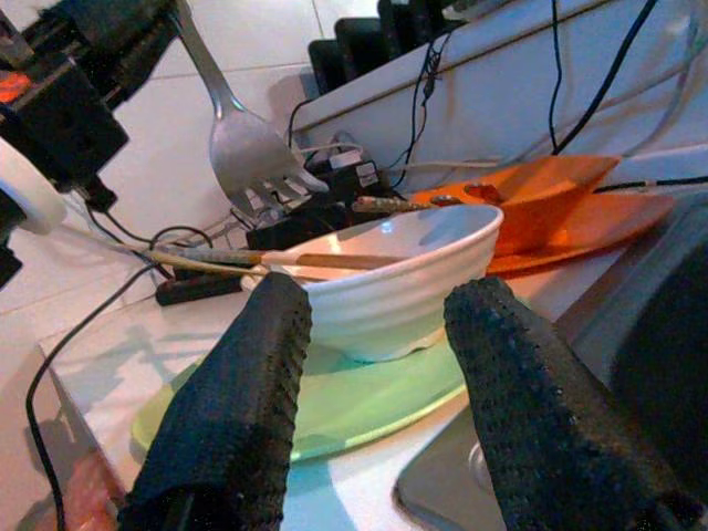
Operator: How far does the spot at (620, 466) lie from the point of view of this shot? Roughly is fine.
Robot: around 6 cm
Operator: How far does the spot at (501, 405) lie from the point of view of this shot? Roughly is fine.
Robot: around 8 cm
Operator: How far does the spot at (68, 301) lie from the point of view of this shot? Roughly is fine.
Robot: around 67 cm
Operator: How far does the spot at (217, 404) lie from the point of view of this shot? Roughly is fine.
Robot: around 6 cm
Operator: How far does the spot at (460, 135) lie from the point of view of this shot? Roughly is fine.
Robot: around 64 cm
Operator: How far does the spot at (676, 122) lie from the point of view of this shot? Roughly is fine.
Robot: around 46 cm
